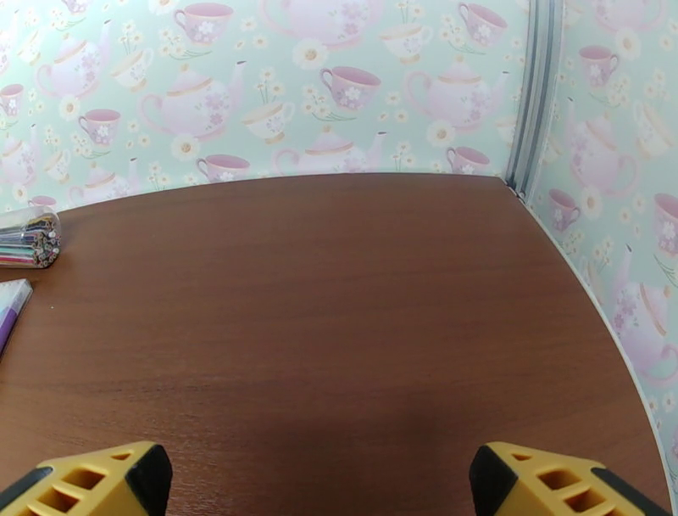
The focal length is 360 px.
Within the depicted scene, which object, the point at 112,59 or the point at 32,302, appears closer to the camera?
the point at 32,302

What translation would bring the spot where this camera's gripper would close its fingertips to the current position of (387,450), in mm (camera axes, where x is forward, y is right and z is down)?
(86, 28, 41)

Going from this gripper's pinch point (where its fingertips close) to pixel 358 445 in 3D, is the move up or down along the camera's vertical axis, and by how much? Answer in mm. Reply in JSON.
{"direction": "down", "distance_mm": 38}

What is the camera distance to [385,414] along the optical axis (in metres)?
0.192

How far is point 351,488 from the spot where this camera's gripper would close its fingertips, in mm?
90

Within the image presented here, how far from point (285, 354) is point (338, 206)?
0.176 m

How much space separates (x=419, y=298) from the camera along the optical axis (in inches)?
10.09

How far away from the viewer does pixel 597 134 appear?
28.0 cm

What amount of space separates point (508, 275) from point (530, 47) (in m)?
0.315

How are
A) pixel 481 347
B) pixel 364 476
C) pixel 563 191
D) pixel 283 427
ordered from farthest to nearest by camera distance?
pixel 563 191 → pixel 481 347 → pixel 283 427 → pixel 364 476

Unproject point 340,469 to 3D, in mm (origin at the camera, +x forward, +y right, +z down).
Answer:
(168, 4, 97)

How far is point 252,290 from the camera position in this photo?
0.859ft

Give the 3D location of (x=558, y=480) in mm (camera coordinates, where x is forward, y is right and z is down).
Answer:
(68, 60, 52)

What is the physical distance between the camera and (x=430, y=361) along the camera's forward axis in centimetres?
21.7

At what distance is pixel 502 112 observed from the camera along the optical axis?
38.7 centimetres

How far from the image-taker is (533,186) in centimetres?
42.9

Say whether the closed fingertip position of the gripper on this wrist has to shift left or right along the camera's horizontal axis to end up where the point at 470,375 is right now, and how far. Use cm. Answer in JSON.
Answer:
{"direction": "right", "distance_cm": 8.5}

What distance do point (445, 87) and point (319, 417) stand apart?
38.5cm

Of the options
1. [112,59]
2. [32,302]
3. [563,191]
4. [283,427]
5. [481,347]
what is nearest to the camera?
[283,427]

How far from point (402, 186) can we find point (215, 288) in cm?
22.9

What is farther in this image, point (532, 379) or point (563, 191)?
point (563, 191)

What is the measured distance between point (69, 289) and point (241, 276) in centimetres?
17.4

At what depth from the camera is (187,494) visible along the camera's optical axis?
15.2cm

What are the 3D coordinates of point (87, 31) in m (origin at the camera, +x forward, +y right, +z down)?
(0.256, -0.295, -0.303)

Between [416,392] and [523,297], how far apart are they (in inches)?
5.06

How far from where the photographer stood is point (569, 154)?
338 mm

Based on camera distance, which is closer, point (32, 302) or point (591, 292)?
point (32, 302)
